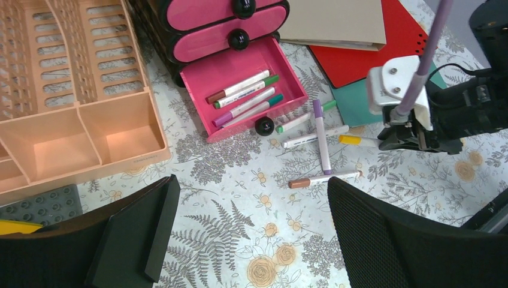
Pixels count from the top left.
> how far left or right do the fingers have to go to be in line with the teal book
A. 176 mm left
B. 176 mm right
B.
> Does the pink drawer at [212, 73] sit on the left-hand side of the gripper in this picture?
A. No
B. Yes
B.
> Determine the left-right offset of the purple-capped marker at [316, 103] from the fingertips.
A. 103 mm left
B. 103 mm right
B.
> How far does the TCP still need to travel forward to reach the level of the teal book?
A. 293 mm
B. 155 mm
A.
